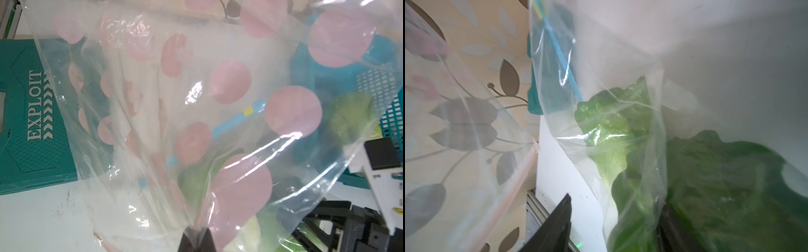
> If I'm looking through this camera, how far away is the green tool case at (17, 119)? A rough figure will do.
0.33 m
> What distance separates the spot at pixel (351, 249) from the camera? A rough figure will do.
0.22 m
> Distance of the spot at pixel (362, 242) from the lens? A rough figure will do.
0.21 m
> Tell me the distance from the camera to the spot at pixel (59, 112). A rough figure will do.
0.34 m
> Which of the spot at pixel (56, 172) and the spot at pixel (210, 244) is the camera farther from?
the spot at pixel (56, 172)
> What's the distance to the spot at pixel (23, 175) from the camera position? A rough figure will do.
0.30 m
